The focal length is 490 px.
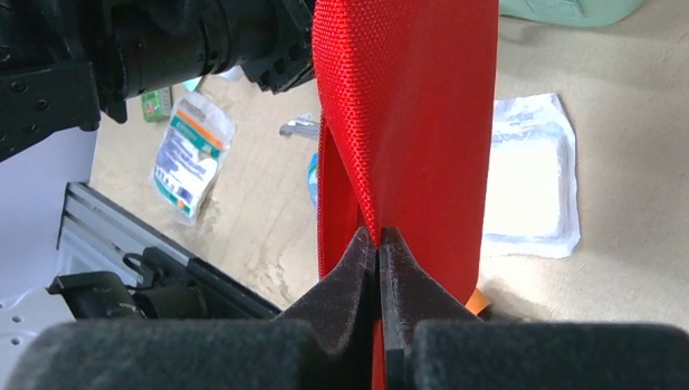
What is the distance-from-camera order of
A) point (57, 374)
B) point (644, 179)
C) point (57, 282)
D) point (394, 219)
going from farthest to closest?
point (57, 282), point (644, 179), point (394, 219), point (57, 374)

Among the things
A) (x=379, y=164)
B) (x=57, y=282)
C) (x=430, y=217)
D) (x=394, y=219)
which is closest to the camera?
(x=379, y=164)

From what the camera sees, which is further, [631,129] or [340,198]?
[631,129]

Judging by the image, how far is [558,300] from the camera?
32.2cm

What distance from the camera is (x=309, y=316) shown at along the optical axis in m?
0.082

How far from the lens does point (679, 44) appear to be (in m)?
0.275

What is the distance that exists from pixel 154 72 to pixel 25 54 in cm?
6.0

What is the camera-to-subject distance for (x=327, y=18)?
0.344 feet

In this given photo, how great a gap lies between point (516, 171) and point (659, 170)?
0.288ft

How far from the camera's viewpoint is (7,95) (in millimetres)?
219

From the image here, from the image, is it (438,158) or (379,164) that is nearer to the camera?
(379,164)

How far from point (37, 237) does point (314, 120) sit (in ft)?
1.554

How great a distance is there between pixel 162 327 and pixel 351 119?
81 millimetres

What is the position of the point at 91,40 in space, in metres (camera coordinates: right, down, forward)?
(-0.121, -0.074, 0.240)

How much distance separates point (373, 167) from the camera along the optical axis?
117mm

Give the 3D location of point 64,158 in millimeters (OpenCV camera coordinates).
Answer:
(-372, -49, 673)

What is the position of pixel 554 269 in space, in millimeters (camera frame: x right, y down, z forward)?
(145, 52, 324)

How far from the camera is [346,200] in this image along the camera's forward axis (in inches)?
6.02

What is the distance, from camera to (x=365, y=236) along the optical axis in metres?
0.131

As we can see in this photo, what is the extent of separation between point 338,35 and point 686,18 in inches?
10.92

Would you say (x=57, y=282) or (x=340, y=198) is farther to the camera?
(x=57, y=282)

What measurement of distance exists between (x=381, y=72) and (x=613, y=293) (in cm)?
27.0

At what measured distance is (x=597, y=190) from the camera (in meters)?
0.306
